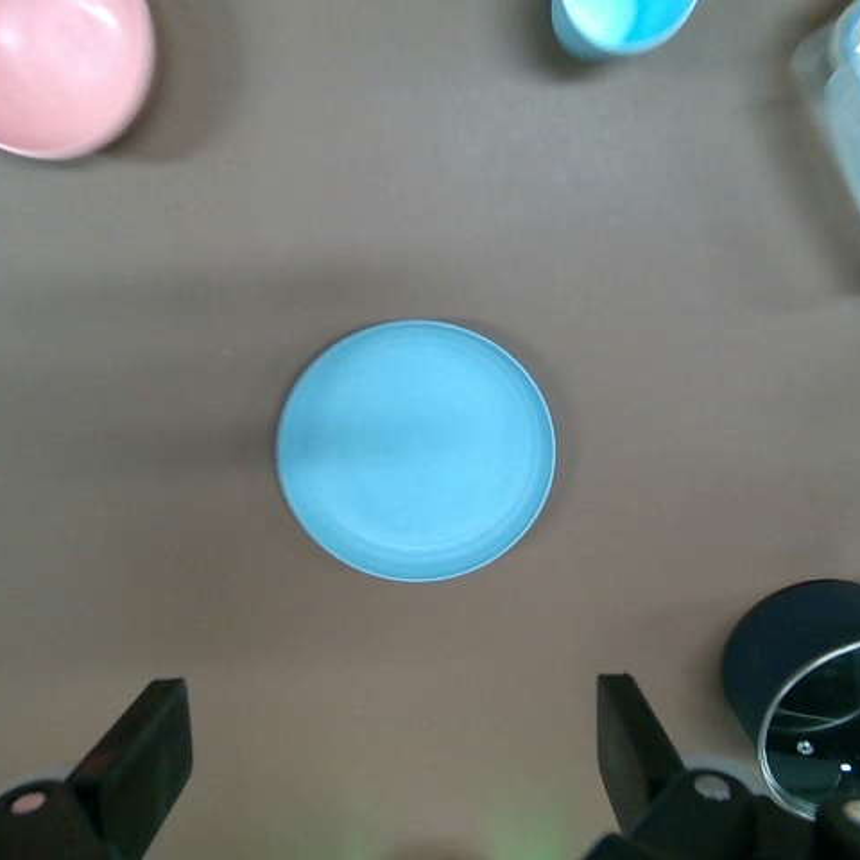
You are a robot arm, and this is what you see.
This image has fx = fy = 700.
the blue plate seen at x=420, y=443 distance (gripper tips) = 359 millimetres
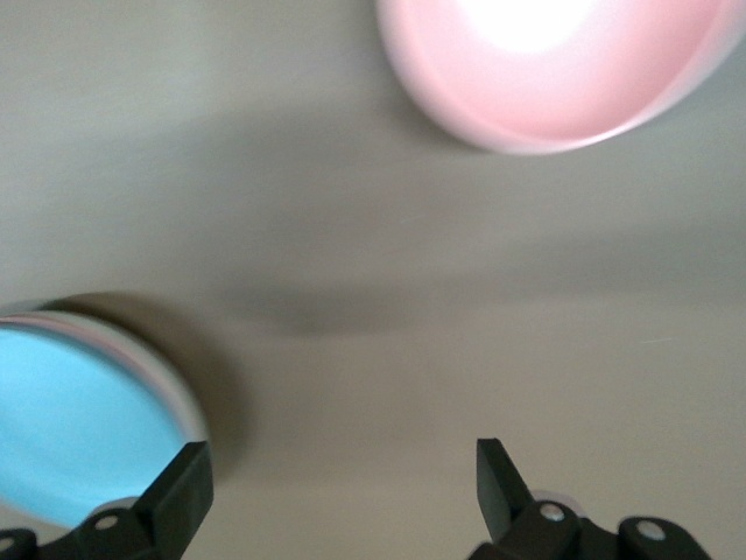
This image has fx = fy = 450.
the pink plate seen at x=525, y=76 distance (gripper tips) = 194 millimetres
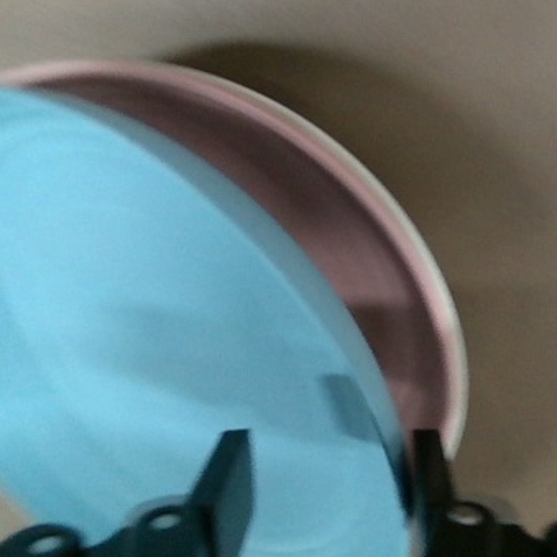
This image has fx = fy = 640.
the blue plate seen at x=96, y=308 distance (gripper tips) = 86 millimetres
